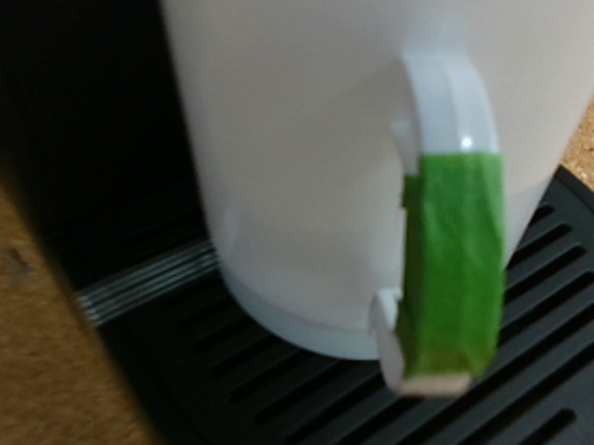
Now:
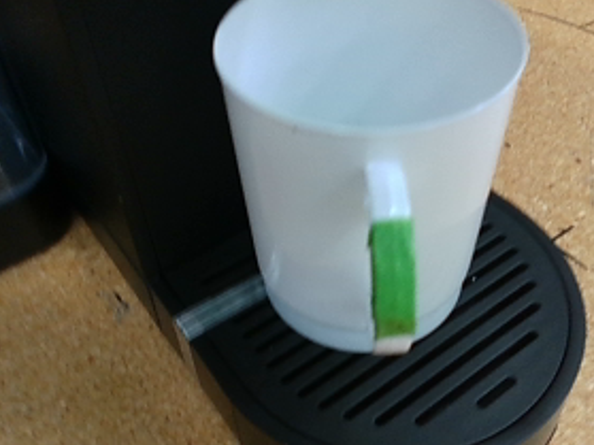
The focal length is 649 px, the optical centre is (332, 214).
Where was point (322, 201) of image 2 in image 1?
[318, 121]
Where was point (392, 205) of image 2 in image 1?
[462, 129]
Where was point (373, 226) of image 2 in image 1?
[423, 166]
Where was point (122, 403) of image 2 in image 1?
[6, 403]
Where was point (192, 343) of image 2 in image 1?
[102, 331]
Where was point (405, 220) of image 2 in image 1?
[489, 158]
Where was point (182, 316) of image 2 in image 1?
[91, 290]
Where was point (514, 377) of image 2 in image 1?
[571, 410]
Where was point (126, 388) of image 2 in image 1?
[13, 383]
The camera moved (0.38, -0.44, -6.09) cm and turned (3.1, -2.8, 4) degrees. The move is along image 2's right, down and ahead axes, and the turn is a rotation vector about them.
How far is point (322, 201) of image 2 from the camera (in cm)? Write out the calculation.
In image 1: (318, 121)
Lens distortion: small
With the camera's turn undone = (318, 121) rotated by (-3.1, 2.8, -4) degrees = (344, 157)
Shift in y = 157 − 201 = -44 px
Pixels from centre = 157 − 214 = -57 px
Depth = (focal length × move down − pixels from centre × move ahead) ÷ shift = (649 × (-0.44) − (-57) × (-6.09)) ÷ (-44) = (-285.56 − 347.13) ÷ (-44) = -632.69 ÷ (-44) = 14.4 cm
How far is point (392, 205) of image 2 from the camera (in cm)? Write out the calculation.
In image 1: (462, 129)
Lens distortion: small
With the camera's turn undone = (462, 129) rotated by (-3.1, 2.8, -4) degrees = (489, 154)
Shift in x = 489 − 392 = 97 px
Pixels from centre = 489 − 332 = 157 px
Depth = (focal length × move right − pixels from centre × move ahead) ÷ shift = (649 × 0.38 − 157 × (-6.09)) ÷ 97 = (246.62 − (-956.13)) ÷ 97 = 1202.75 ÷ 97 = 12.4 cm
